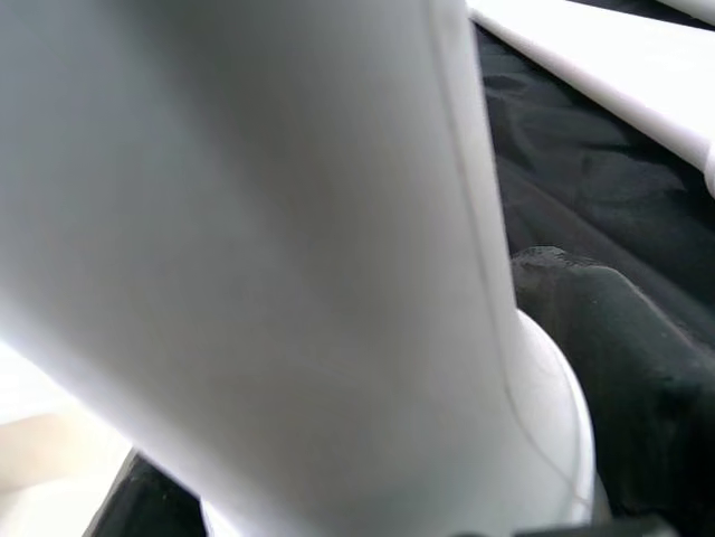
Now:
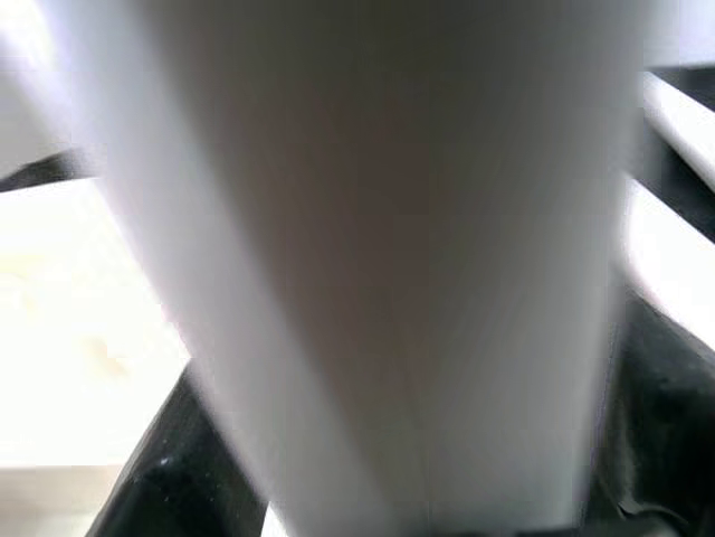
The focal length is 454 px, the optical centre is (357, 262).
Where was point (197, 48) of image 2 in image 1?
out of view
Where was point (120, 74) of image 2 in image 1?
out of view
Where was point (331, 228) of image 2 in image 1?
out of view
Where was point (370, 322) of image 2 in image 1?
out of view
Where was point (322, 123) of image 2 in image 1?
out of view
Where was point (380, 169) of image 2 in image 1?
out of view
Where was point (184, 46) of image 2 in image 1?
out of view
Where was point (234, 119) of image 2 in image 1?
out of view
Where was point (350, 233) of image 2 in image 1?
out of view
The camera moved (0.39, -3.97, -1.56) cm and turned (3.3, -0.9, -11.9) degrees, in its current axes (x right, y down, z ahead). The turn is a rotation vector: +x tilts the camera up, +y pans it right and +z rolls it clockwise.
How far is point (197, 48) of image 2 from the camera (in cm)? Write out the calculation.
Match in image 1: out of view, so can't triangulate
Estimated depth ≈ 4.0 cm
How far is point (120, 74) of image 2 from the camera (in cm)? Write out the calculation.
Match in image 1: out of view, so can't triangulate
Estimated depth ≈ 4.2 cm
